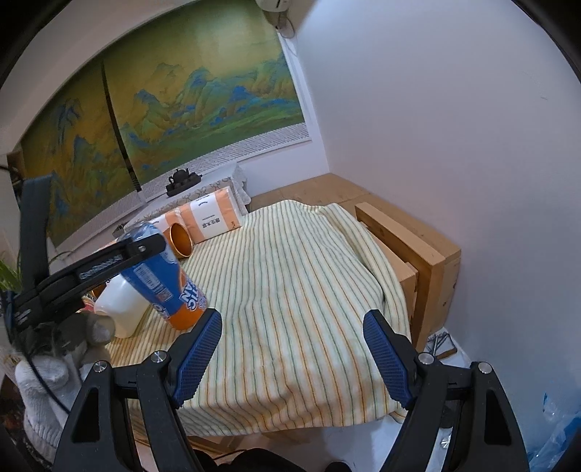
the spot at pixel (186, 311) camera distance ... 239 mm
the spot at pixel (310, 278) distance from lens ... 258 mm
depth reading for the spot at pixel (356, 427) ... 602 mm
true distance the spot at pixel (457, 273) to the spot at pixel (310, 278) ... 725 mm
the spot at pixel (368, 288) camera depth ... 236 mm
the spot at pixel (239, 196) depth from viewpoint ... 1069 mm
farther from lens, the spot at pixel (457, 273) or the spot at pixel (439, 267) ... the spot at pixel (457, 273)
range the spot at pixel (356, 427) to the spot at pixel (186, 311) ... 772 mm
